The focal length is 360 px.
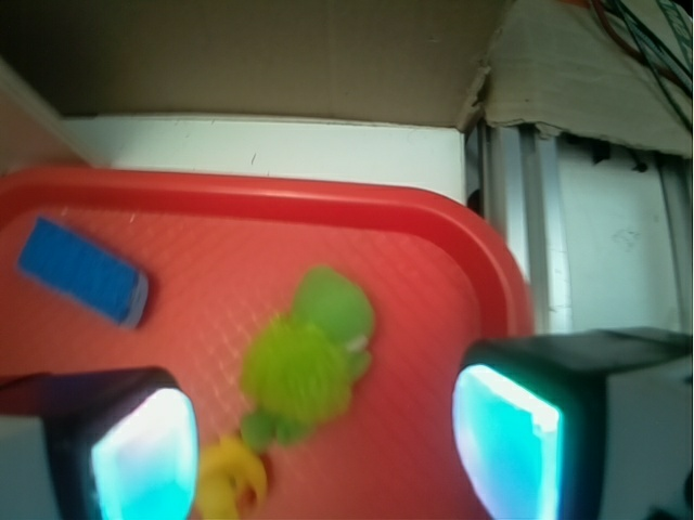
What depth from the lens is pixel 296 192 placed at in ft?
0.521

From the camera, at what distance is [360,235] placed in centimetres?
16.9

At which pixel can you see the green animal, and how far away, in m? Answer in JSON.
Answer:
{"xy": [309, 363], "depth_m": 0.130}

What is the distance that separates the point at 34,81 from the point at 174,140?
8.4cm

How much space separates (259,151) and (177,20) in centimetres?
6.9

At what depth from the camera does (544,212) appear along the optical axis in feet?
0.539

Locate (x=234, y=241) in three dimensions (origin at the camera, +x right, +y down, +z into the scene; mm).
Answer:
(-45, -12, 170)

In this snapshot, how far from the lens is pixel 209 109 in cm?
19.5

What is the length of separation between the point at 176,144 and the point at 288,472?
17.2 cm

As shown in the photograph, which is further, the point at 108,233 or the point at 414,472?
the point at 108,233

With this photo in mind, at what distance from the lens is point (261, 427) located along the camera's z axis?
134mm

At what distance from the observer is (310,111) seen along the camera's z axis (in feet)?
0.630

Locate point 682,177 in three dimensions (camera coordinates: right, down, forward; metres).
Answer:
(0.216, -0.054, 0.194)

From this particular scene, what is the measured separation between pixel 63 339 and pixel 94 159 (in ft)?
0.306

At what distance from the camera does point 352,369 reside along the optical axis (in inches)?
5.38

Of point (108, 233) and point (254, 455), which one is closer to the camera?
point (254, 455)

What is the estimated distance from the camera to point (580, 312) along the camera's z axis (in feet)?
0.568
